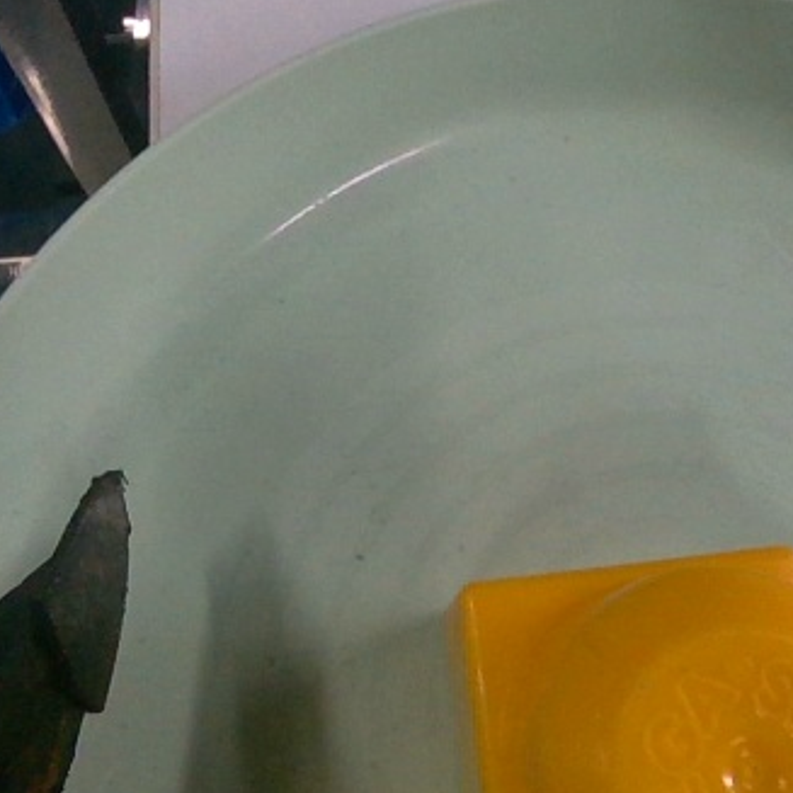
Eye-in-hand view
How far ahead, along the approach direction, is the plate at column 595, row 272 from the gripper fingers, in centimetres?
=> 5.4
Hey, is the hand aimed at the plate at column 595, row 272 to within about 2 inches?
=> Yes.
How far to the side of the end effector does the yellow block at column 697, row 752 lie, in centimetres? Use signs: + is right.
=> +1.2
